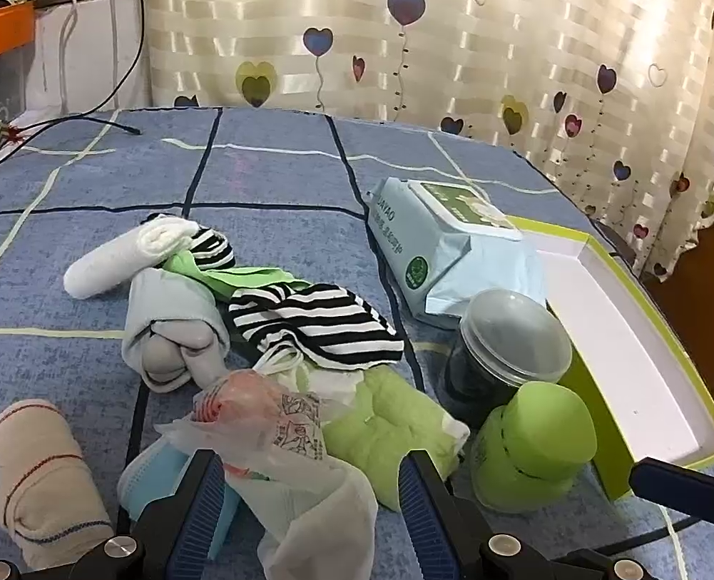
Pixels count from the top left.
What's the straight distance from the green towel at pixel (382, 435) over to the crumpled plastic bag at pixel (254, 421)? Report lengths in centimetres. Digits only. 7.0
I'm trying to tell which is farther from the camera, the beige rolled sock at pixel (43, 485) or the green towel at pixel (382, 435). green towel
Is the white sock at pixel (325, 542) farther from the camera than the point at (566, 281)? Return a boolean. False
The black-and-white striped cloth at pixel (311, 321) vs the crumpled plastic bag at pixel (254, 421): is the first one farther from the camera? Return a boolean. True
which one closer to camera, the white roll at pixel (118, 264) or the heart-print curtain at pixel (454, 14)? white roll
